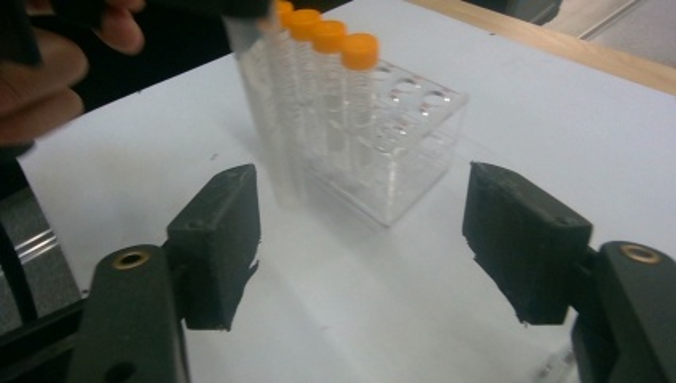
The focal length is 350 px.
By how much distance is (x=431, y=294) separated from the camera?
21.9cm

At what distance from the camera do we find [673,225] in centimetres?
24.3

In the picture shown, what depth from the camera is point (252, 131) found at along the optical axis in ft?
1.080

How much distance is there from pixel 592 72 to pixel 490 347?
0.329 meters

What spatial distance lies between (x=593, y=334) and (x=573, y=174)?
0.257m

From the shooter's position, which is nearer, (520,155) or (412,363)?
(412,363)

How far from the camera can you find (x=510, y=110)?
33.2cm

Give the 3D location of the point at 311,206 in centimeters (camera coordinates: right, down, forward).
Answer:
(-2.0, 1.2, 26.8)

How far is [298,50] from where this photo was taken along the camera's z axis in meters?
0.216

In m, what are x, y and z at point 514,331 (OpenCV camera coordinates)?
(0.104, 0.082, 0.202)

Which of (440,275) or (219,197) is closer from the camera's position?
(219,197)

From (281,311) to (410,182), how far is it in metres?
0.132

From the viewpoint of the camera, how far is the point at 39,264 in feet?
3.298

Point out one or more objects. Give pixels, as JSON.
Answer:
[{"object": "clear rack", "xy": [383, 160]}]

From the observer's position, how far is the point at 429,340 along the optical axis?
0.201m

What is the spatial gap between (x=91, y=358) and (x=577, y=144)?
355mm

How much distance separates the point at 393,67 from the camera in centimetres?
26.0

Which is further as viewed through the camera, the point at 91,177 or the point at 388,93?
the point at 91,177
